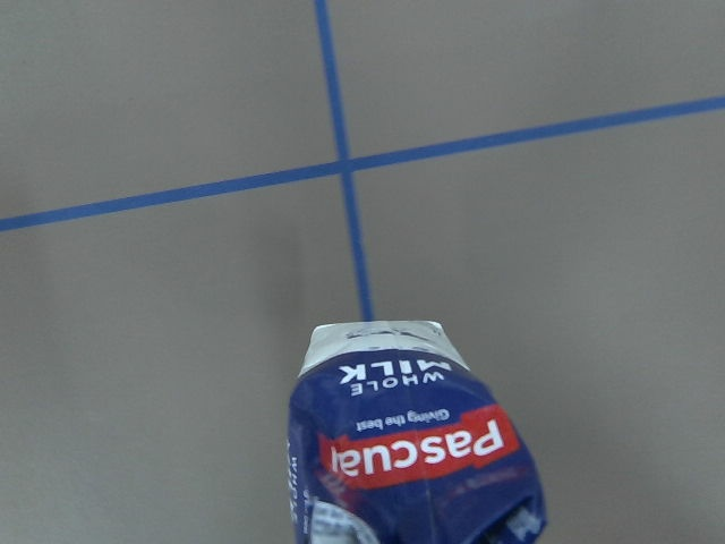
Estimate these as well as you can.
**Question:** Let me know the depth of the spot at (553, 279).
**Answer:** about 44.3 cm

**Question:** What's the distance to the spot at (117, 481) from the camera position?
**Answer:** about 46.1 cm

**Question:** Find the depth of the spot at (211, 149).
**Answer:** about 43.1 cm

